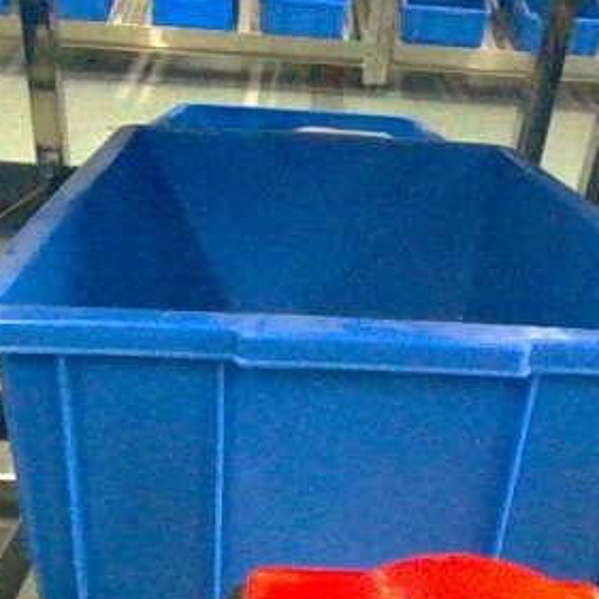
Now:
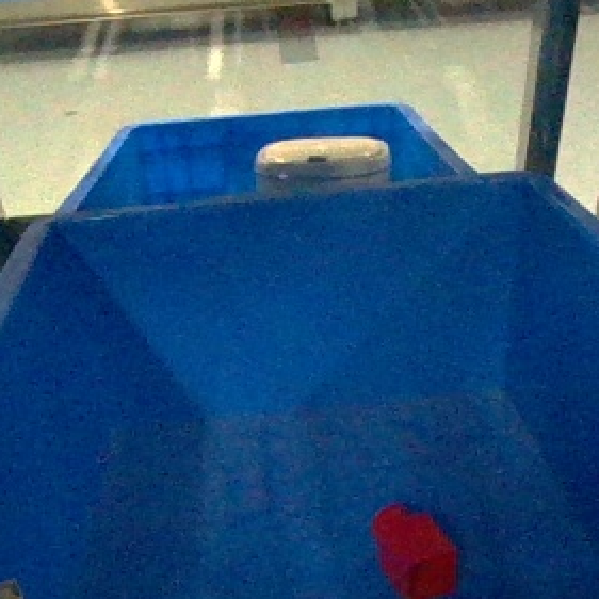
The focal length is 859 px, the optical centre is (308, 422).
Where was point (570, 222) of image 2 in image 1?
[525, 171]
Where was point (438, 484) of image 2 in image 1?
hidden
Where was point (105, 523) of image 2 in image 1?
hidden
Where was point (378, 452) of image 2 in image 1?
hidden
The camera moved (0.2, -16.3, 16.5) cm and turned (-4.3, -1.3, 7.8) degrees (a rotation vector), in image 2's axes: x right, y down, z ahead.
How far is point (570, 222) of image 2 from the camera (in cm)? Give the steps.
In image 1: (525, 171)
Lens distortion: small
With the camera's turn undone = (525, 171) rotated by (4.3, 1.3, -7.8) degrees = (510, 68)
Shift in y = 68 - 222 = -154 px
Pixels from centre = 68 - 422 = -354 px
Depth = (focal length × move down - pixels from centre × move ahead) / shift = (859 × (-16.3) - (-354) × 16.5) / (-154) = (-14001.7 - (-5841)) / (-154) = -8160.7 / (-154) = 53.0 cm
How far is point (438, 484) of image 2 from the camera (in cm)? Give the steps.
In image 1: hidden, so can't triangulate
Estimated depth ≈ 58.3 cm
